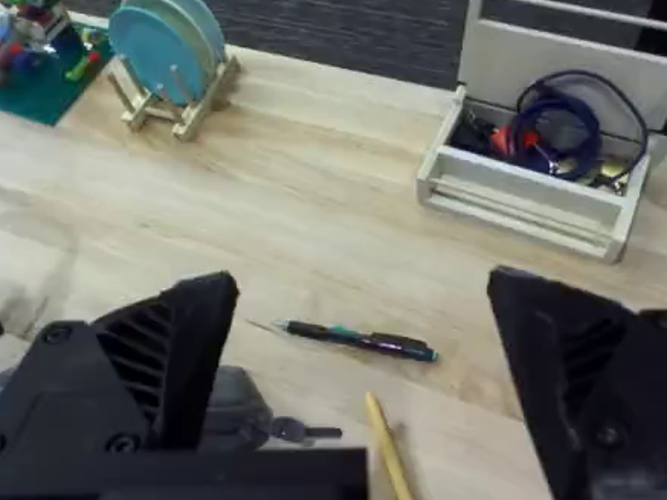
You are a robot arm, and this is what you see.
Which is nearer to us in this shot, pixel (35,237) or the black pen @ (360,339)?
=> the black pen @ (360,339)
